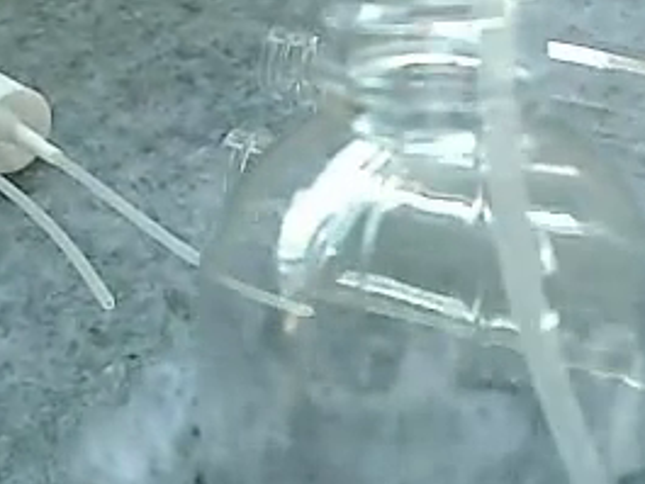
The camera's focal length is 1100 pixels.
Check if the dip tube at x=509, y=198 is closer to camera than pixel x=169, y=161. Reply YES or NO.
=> YES
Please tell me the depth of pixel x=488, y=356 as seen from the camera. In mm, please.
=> 91
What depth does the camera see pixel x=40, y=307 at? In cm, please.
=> 25.0
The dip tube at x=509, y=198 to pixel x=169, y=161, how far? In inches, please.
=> 8.0
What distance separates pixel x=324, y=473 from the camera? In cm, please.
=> 9.4
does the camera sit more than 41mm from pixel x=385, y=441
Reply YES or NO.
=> YES
